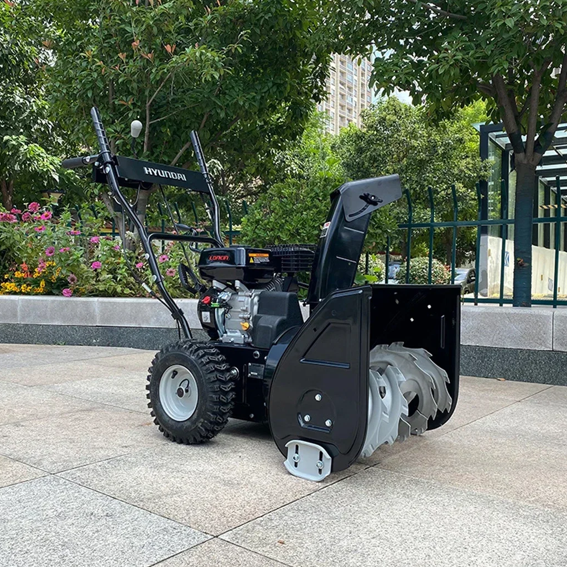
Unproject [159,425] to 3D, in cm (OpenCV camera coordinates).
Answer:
(-76, 87, 402)

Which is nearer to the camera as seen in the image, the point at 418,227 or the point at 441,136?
the point at 418,227

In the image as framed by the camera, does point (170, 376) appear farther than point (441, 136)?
No

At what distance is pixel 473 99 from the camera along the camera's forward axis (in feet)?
22.5

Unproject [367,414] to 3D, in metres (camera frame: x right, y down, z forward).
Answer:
(0.40, 0.62, 3.12)

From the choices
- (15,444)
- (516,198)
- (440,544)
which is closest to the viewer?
(440,544)

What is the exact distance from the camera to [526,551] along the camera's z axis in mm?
2527

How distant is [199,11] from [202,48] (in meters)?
2.08

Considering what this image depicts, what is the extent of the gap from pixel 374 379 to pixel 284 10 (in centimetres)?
684

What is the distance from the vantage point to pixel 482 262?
16.4 m

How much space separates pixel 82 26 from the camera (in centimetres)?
916

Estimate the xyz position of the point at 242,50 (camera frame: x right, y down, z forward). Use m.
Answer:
(-0.55, -3.10, 8.71)

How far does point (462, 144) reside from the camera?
24.5 meters

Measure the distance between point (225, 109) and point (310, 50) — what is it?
1.60 m

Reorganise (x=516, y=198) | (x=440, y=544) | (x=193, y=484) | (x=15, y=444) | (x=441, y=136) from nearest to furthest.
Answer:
(x=440, y=544) → (x=193, y=484) → (x=15, y=444) → (x=516, y=198) → (x=441, y=136)

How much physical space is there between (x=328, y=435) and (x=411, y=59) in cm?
404

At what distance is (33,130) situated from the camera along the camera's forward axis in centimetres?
1479

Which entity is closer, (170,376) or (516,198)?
(170,376)

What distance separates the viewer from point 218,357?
3.84 metres

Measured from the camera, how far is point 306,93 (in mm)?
10103

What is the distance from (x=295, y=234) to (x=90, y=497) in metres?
4.73

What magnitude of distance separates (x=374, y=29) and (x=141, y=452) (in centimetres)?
477

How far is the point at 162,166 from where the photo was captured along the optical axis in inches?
175
